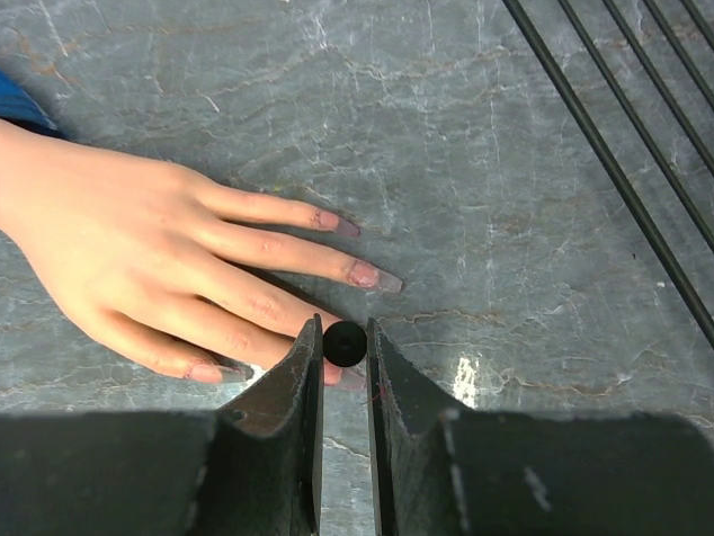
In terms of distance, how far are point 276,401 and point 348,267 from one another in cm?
11.1

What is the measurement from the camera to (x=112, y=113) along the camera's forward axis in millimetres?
229

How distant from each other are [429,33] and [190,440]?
22.3 centimetres

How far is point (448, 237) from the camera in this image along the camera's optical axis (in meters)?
0.198

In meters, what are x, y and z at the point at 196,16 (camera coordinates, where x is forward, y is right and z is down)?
(0.229, -0.084, -0.132)

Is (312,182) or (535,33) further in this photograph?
(312,182)

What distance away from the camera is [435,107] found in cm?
20.6

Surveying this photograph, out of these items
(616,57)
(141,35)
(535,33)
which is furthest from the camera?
(141,35)

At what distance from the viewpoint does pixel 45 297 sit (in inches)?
8.70

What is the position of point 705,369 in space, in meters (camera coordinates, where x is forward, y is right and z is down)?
(0.179, 0.142, 0.042)

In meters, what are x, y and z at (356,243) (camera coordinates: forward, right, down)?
(0.203, 0.000, -0.011)

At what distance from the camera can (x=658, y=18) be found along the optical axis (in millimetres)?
179

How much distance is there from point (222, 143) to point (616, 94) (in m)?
0.176

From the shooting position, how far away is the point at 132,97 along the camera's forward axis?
0.749ft

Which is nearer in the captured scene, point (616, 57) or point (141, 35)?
point (616, 57)

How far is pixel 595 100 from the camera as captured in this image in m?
0.196

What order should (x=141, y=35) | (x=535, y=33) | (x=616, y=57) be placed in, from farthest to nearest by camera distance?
(x=141, y=35)
(x=616, y=57)
(x=535, y=33)

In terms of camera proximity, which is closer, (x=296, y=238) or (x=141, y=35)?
(x=296, y=238)

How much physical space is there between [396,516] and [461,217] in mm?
152

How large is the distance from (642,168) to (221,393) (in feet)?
0.700

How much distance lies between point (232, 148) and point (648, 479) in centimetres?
21.6

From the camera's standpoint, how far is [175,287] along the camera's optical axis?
7.03 inches

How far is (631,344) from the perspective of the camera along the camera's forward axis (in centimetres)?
18.3
